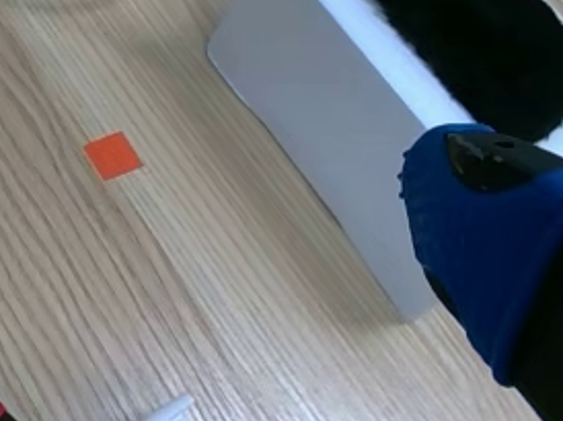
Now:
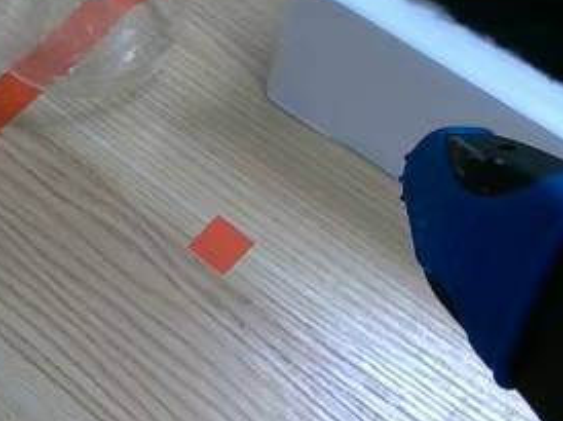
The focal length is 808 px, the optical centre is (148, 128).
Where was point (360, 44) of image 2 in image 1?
[298, 15]
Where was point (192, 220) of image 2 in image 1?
[95, 126]
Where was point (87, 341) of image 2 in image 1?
out of view
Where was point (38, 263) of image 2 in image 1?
out of view
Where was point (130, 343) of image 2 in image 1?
out of view
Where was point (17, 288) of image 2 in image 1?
out of view
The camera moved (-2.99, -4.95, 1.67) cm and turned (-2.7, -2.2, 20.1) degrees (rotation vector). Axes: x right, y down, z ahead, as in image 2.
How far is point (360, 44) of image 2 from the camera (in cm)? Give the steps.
In image 1: (298, 15)
Lens distortion: small
Corrected for the turn = (298, 15) rotated by (2.7, 2.2, -20.1) degrees = (276, -75)
Disparity in y = -75 − 44 = -119 px
Pixels from centre = -75 − 128 = -203 px
Depth = (focal length × move down − pixels from centre × move ahead) / disparity = (808 × (-4.95) − (-203) × 1.67) / (-119) = (-3999.6 − (-339.01)) / (-119) = -3660.59 / (-119) = 30.8 cm
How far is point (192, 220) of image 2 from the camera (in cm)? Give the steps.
In image 1: (95, 126)
Lens distortion: small
Corrected for the turn = (95, 126) rotated by (2.7, 2.2, -20.1) degrees = (121, 102)
Disparity in y = 102 − 220 = -118 px
Pixels from centre = 102 − 128 = -26 px
Depth = (focal length × move down − pixels from centre × move ahead) / disparity = (808 × (-4.95) − (-26) × 1.67) / (-118) = (-3999.6 − (-43.42)) / (-118) = -3956.18 / (-118) = 33.5 cm
